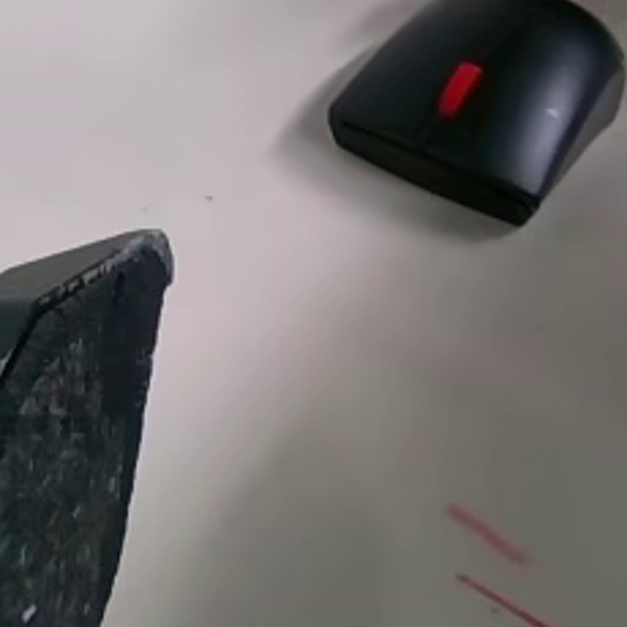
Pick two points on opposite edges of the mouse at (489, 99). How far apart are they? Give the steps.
Actual size ≈ 5.7 cm
Edge pixels: (404, 28), (569, 167)
Size in pixels = √((569 − 404)² + (167 − 28)²) = 216 px
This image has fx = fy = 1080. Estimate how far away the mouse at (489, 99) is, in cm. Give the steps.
Distance = focal length × actual size ÷ size in pixels = 1080 × 5.7 ÷ 216 = 28.5 cm
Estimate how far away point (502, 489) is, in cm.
18.3
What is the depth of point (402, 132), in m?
0.255
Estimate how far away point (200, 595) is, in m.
0.152
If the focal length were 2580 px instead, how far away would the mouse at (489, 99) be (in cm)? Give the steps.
Distance = focal length × actual size ÷ size in pixels = 2580 × 5.7 ÷ 216 = 68.1 cm
